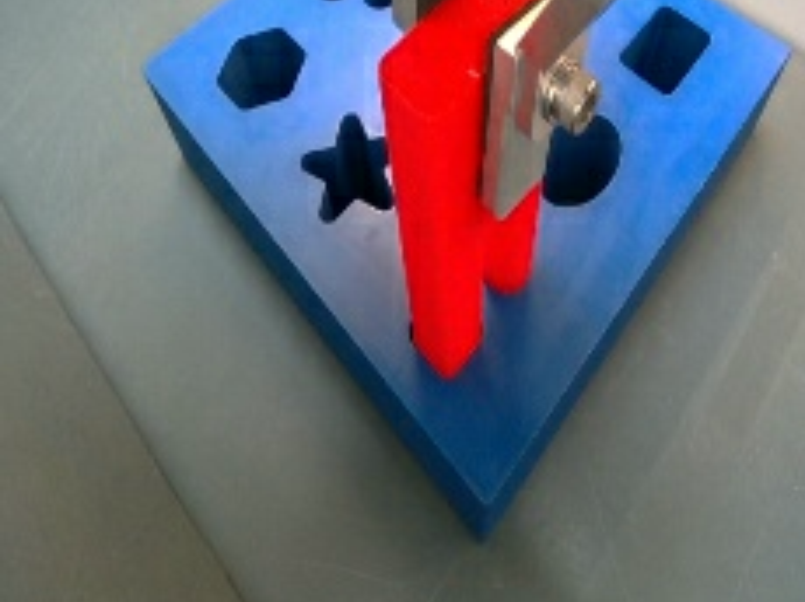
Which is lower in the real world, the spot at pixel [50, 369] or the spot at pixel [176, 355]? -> the spot at pixel [176, 355]
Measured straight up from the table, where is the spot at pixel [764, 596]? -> 0.0 cm
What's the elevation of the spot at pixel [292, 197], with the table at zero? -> 4.8 cm
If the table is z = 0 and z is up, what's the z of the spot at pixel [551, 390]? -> 4.8 cm
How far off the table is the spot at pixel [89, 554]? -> 3.7 cm
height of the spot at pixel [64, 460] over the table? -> 3.2 cm
